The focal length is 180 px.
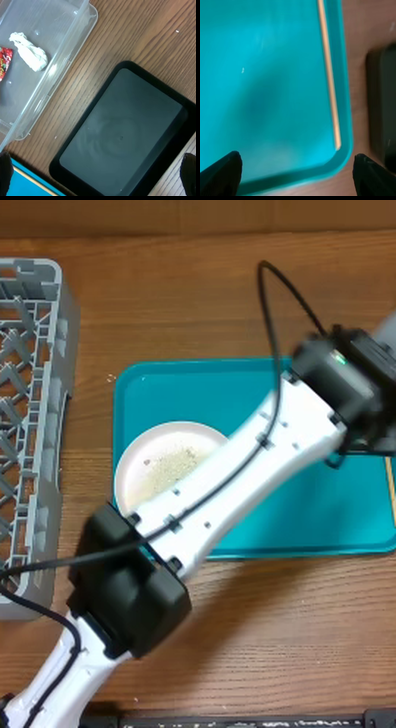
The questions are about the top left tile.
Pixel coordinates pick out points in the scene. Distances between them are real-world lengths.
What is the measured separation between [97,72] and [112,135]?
13.5cm

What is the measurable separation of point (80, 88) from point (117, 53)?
105mm

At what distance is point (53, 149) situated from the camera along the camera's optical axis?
0.38 m

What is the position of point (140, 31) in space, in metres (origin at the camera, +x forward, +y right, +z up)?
(0.353, 0.084, 0.132)

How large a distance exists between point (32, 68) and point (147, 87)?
0.23m

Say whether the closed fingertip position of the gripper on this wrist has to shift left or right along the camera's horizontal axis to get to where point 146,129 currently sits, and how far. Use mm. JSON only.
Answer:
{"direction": "right", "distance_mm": 101}

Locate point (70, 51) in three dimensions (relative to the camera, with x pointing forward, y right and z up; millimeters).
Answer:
(354, -54, 94)

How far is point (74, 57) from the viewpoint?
1.192 ft

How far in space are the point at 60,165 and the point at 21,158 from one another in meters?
0.09

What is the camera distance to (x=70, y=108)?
37.3 cm

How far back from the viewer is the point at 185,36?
34.8 centimetres

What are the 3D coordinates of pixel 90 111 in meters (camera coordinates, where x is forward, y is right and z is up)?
(0.369, -0.016, -0.029)

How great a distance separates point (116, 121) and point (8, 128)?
0.23m

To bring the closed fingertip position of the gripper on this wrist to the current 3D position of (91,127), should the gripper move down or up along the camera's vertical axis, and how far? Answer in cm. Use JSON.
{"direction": "down", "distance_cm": 2.8}

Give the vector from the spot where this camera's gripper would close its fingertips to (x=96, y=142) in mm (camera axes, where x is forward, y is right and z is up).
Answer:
(277, -1, -60)

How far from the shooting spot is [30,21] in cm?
36.6

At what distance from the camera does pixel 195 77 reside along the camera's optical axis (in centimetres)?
35.2

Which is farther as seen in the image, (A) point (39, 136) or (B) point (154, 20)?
(A) point (39, 136)

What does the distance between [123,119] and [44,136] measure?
0.569ft

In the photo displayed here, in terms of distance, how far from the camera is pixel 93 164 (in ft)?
1.23

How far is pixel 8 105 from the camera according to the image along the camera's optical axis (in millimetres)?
380

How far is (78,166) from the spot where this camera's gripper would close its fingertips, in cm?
30.7

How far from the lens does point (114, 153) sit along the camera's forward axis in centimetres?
37.1
